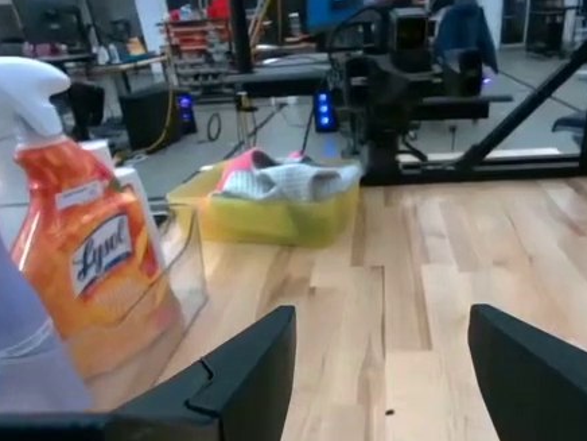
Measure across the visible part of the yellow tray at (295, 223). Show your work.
Actual size ~ 26.7 cm
Opposite edges: (169, 192), (347, 223)
Size in the image = sqrt((347 - 169)**2 + (223 - 192)**2) = 181 px
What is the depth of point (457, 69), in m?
0.527
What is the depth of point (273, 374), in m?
0.084
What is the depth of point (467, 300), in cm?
46.1
